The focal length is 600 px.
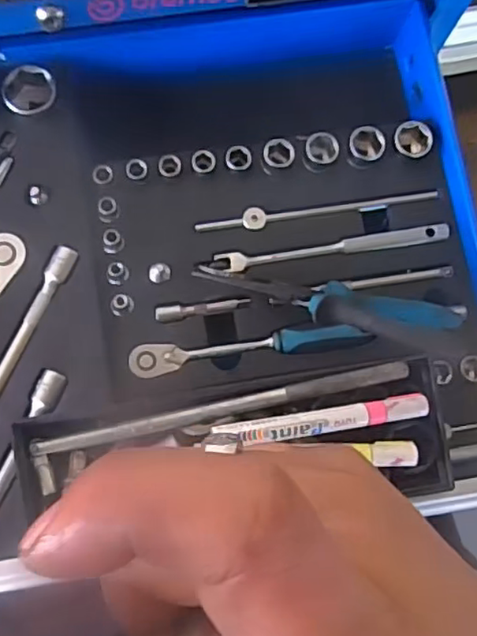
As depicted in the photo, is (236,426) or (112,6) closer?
(236,426)

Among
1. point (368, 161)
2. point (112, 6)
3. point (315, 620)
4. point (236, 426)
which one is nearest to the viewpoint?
point (315, 620)

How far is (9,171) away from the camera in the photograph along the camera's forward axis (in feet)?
1.56

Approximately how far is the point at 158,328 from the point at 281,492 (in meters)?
0.37

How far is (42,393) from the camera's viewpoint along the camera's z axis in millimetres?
433

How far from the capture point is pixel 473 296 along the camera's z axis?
48.4 centimetres

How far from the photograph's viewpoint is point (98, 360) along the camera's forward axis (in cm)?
44.4

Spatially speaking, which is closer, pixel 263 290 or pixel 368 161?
pixel 263 290

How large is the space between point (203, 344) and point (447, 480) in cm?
19.6

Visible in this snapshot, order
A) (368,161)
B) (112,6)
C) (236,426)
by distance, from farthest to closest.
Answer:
(368,161)
(112,6)
(236,426)

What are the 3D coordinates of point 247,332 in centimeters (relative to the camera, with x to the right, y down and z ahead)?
(0.7, 1.2, 46.5)

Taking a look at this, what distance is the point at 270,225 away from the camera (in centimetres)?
48.7

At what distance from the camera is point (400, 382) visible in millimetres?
403

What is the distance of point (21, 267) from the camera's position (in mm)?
456

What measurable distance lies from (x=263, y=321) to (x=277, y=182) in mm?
113

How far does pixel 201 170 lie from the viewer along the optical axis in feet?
1.60

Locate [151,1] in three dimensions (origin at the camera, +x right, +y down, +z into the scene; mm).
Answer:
(-64, -225, 459)

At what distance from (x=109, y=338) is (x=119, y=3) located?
0.24 meters

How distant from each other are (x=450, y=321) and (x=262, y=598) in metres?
0.41

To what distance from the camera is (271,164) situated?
0.49m

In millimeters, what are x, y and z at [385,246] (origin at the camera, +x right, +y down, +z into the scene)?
(114, -53, 490)

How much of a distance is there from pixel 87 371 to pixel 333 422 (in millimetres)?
184

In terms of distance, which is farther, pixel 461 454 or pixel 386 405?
pixel 461 454
